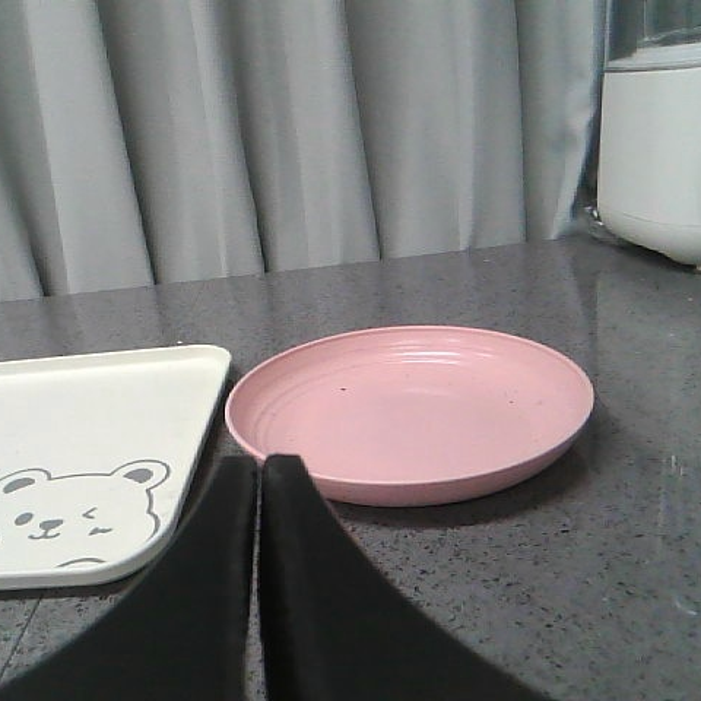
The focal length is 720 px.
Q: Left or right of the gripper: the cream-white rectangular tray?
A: Left
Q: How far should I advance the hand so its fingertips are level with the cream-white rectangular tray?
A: 0.266 m
